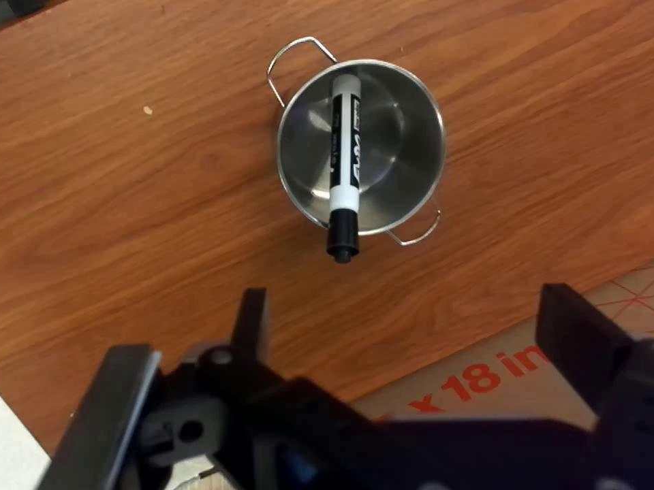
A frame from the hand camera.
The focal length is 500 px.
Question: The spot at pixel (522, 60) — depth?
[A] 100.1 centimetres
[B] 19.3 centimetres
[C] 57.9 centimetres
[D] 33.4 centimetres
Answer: [D]

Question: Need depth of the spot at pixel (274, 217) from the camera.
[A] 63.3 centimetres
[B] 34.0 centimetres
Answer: [B]

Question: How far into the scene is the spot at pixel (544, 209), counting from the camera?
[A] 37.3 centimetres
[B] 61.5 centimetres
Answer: [A]

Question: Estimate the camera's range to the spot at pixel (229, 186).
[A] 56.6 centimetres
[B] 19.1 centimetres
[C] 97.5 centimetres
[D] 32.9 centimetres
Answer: [D]

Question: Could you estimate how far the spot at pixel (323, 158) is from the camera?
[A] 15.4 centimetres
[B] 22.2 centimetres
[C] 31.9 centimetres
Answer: [C]

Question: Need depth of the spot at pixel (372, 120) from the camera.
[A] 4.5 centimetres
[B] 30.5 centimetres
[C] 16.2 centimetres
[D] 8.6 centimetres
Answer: [B]

